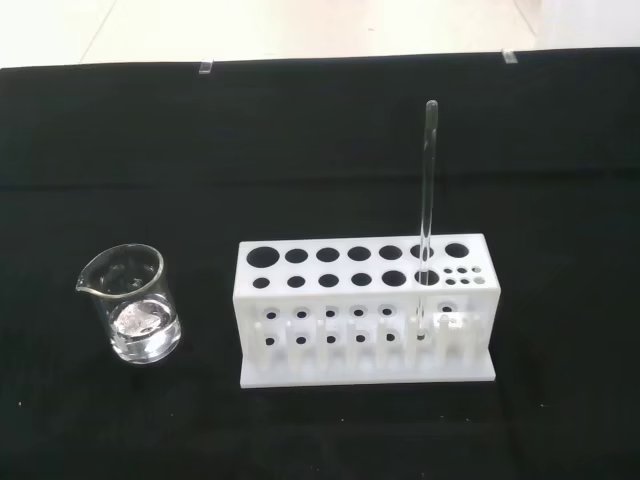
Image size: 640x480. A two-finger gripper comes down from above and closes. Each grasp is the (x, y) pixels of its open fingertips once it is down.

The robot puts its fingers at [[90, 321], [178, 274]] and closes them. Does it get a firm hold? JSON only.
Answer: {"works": true}

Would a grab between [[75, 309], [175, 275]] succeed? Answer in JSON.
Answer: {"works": true}

